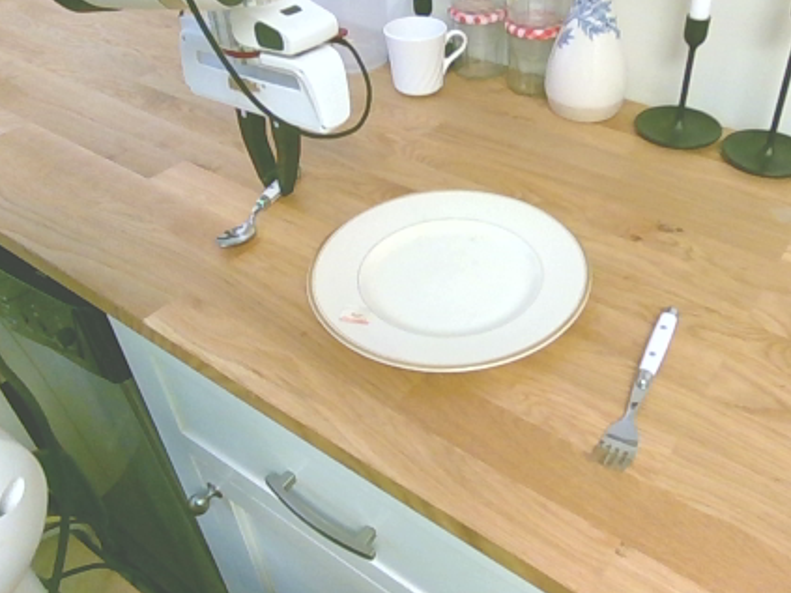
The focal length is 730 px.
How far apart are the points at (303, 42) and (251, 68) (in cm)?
9.0
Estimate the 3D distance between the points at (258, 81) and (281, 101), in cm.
3.1
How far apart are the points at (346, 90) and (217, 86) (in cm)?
15.0
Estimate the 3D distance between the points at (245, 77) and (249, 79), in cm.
0.5
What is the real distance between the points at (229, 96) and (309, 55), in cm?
13.0
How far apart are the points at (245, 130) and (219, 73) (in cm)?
6.3
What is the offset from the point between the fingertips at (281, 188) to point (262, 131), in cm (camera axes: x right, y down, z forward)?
-1.2, -5.6, -3.0
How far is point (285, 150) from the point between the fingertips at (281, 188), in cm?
6.5
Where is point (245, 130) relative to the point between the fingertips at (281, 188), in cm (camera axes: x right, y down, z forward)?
-2.8, -5.7, -3.5
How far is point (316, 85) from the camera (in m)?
0.662
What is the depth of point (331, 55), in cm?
67.6
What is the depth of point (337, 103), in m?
0.687
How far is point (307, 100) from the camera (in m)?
0.681
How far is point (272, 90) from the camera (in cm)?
70.2
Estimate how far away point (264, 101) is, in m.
0.716
